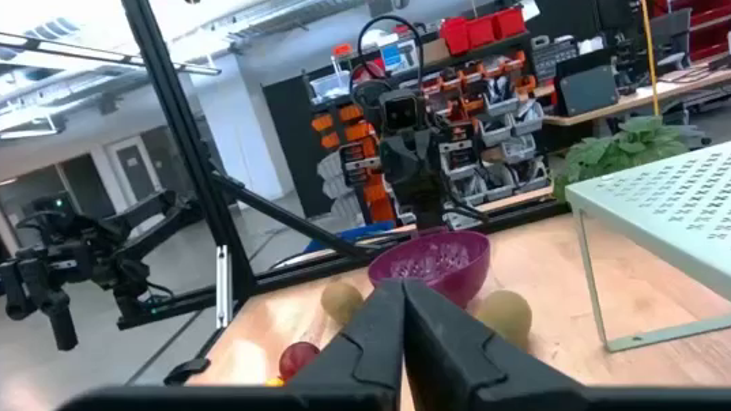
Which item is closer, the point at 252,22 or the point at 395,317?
the point at 395,317

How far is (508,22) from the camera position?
226.7 cm

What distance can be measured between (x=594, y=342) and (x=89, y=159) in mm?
5380

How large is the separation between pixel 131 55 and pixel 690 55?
508.1 cm

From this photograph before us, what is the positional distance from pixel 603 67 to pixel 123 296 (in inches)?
90.36

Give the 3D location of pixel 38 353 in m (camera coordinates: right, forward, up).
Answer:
(-2.618, 3.391, -1.182)

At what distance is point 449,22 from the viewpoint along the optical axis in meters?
2.251

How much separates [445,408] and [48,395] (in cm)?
341.2

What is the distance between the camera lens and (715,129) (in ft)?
11.652

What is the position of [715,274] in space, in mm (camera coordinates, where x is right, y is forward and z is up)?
(146, 184, -29)

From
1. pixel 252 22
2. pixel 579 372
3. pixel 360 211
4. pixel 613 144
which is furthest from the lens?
pixel 252 22

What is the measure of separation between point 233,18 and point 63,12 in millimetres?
1595

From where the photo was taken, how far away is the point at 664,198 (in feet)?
0.883

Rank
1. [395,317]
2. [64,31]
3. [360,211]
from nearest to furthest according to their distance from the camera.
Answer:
[395,317], [360,211], [64,31]

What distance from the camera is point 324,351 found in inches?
2.64

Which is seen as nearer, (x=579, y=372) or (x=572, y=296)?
(x=579, y=372)

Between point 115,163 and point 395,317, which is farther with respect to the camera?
point 115,163

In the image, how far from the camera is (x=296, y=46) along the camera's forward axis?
4933 mm

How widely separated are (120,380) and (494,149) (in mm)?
2537

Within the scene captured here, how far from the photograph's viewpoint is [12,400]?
8.711 feet

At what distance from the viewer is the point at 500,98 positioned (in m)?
2.279

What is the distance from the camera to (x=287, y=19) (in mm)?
4779

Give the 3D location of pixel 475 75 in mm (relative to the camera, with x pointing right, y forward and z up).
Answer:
(559, 2277, 659)
